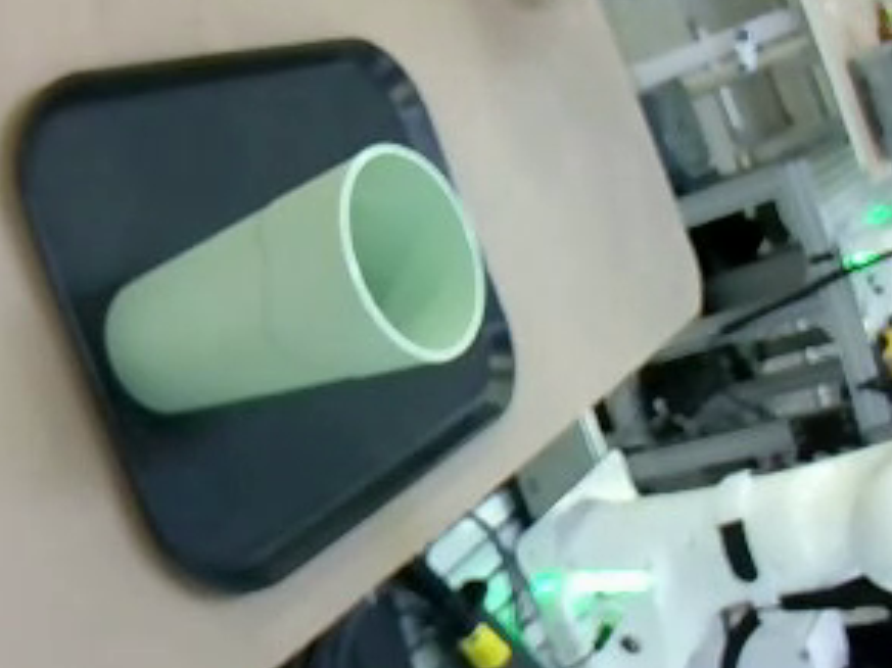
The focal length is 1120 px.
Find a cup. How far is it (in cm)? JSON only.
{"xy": [347, 277], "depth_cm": 39.4}
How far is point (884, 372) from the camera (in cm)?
222.8
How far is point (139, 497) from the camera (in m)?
0.484
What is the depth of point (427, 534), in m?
0.646
